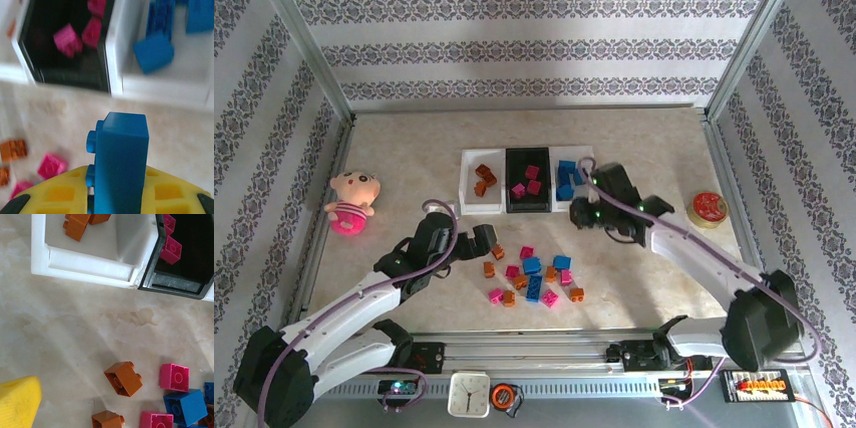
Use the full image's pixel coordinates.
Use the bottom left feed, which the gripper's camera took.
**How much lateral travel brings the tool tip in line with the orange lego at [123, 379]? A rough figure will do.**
5 mm left to line up with the orange lego at [123, 379].

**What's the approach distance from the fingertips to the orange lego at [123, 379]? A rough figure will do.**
That'd be 66 mm.

